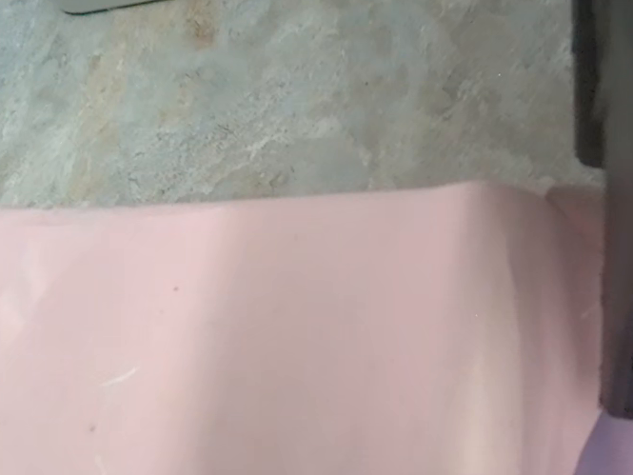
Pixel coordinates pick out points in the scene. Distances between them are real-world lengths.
est. distance the spot at (611, 318) to the spot at (302, 273): 2 in
depth reading for the spot at (253, 286): 5 in
closer to viewer the spot at (611, 318) vs the spot at (164, 155): The spot at (611, 318)
the spot at (164, 155) to the spot at (151, 352) straight line: 6 in
depth to the spot at (314, 408): 4 in
the spot at (337, 145) or the spot at (151, 352) nearer camera: The spot at (151, 352)
